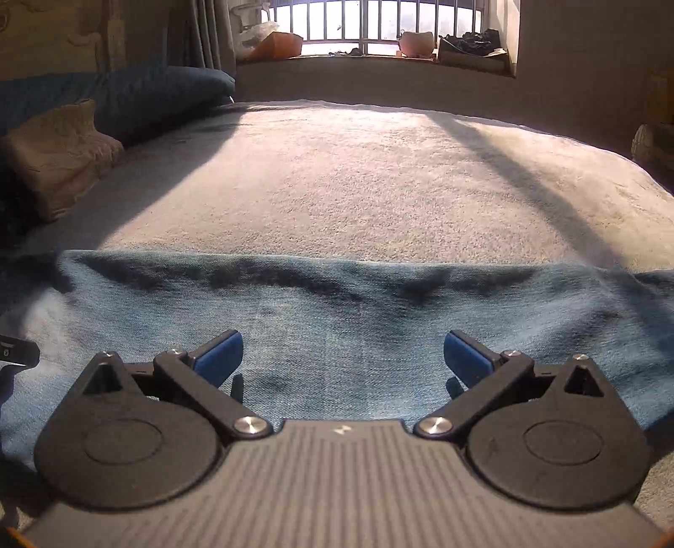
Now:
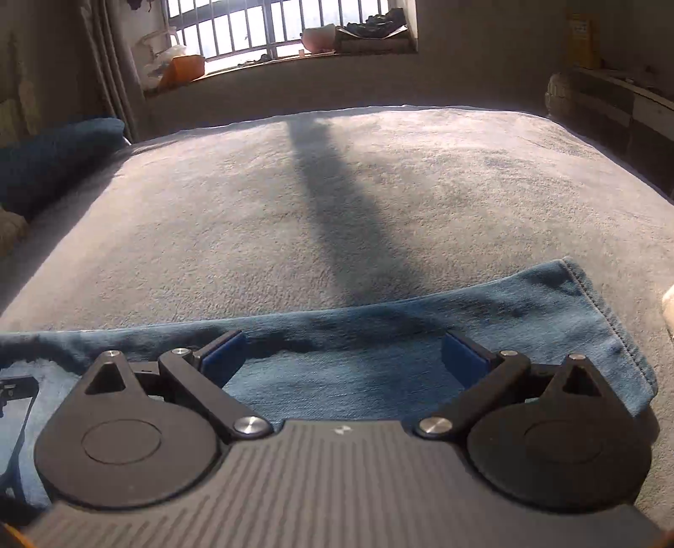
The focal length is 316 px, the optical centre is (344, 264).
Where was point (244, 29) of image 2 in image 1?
[339, 20]
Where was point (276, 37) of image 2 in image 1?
[369, 34]
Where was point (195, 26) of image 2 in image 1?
[289, 7]
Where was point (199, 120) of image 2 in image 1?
[293, 98]
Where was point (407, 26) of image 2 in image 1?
[506, 50]
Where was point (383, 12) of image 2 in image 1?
[478, 30]
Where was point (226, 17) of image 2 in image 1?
[322, 5]
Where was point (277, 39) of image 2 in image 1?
[370, 36]
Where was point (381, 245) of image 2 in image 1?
[595, 235]
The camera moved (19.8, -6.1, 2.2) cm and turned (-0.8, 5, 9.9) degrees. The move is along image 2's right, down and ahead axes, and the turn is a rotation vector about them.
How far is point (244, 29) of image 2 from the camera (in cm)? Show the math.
Match in image 1: (339, 20)
Lens distortion: too large to triangulate
Estimated depth ≈ 157.1 cm
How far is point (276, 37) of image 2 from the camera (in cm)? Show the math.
Match in image 1: (369, 34)
Lens distortion: too large to triangulate
Estimated depth ≈ 161.4 cm
